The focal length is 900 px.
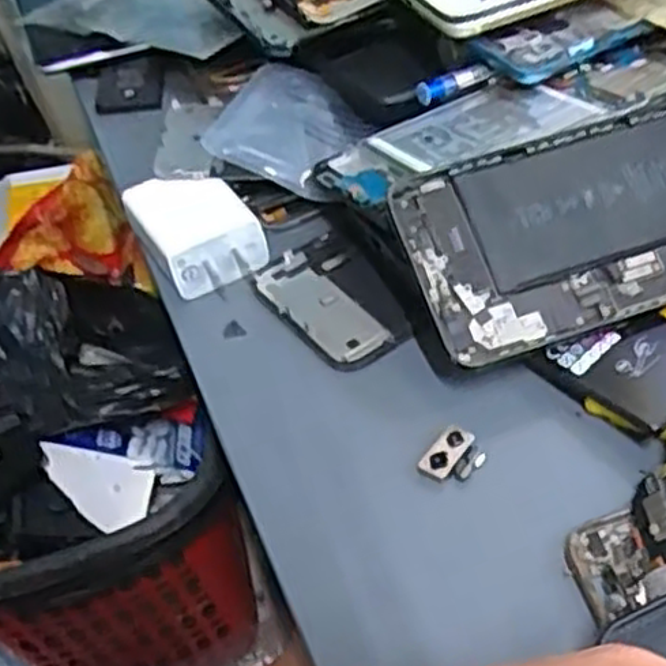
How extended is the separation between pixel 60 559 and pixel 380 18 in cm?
51.1

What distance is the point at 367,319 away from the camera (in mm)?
351

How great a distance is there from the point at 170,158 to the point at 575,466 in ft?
0.73

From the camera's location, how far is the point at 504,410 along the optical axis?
312mm

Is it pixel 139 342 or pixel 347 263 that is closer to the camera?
pixel 347 263

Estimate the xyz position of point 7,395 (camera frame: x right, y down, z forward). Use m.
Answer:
(-0.281, 0.059, 0.832)

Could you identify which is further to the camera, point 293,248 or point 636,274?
point 293,248

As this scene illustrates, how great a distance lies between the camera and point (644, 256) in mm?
316

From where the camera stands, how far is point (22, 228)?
929 millimetres

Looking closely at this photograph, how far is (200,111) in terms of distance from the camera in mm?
434

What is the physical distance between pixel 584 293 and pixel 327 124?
153 millimetres

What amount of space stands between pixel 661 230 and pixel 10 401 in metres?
0.65

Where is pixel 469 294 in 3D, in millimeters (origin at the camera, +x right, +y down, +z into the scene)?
(48, -13, 313)

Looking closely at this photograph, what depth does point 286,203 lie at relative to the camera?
404 mm

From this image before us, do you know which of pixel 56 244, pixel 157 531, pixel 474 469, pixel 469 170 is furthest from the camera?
pixel 56 244

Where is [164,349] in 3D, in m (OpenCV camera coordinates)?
(-0.150, 0.018, 0.848)

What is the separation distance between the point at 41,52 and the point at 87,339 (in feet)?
1.22

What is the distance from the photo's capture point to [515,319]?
30.9 cm

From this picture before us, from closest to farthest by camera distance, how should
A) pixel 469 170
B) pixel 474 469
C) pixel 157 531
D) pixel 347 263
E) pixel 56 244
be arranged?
pixel 474 469 < pixel 469 170 < pixel 347 263 < pixel 157 531 < pixel 56 244

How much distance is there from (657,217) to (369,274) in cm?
11.4

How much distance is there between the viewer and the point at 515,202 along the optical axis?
328 millimetres

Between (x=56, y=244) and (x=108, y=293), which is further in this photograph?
(x=56, y=244)

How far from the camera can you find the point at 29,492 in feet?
2.61
